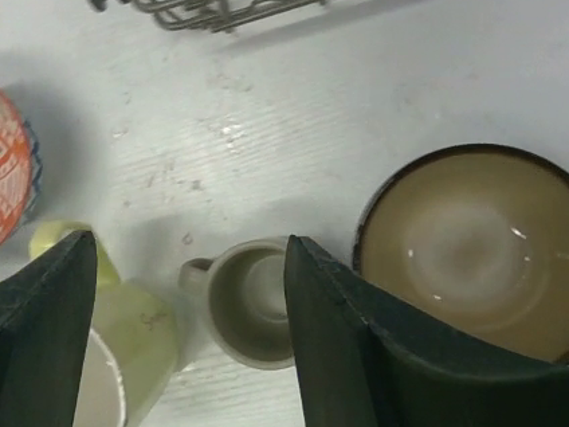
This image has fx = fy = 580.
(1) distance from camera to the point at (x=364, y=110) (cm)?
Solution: 34.4cm
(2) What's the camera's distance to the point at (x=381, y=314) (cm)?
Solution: 9.6cm
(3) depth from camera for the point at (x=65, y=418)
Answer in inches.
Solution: 4.4in
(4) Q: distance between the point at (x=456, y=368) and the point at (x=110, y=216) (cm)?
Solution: 32.6cm
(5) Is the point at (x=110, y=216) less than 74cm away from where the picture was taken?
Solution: Yes
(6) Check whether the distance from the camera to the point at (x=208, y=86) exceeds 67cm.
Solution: No
